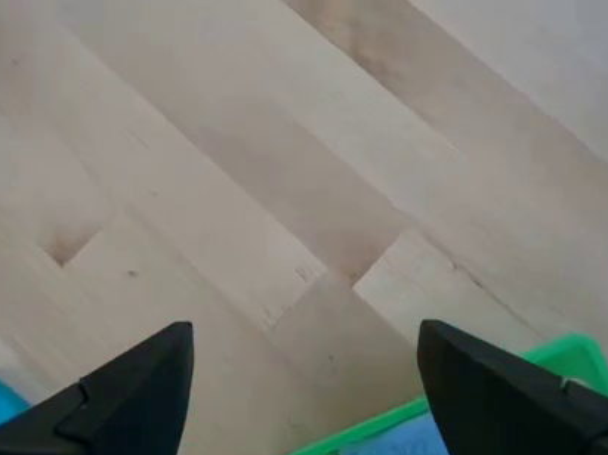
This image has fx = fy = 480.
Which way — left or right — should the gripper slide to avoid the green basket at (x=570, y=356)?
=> left
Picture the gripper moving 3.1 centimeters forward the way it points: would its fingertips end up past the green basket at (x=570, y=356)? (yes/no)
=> no
